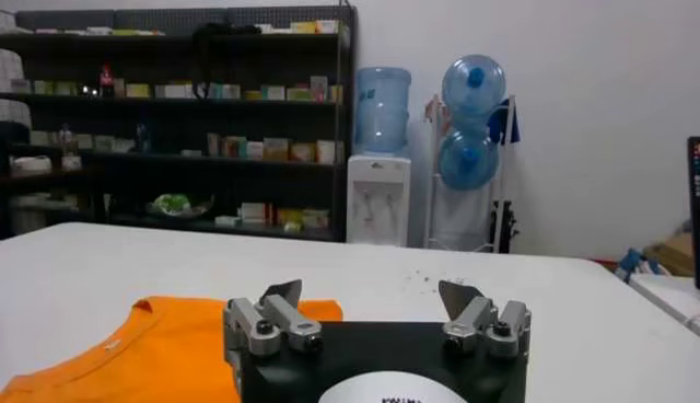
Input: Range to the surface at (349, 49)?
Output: 1910 millimeters
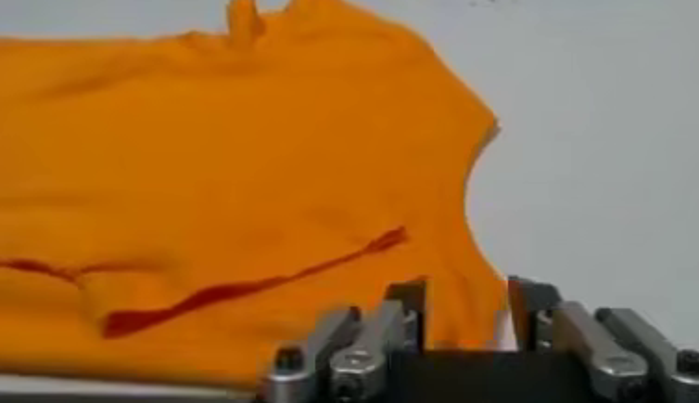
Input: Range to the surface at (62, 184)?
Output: 403 millimeters
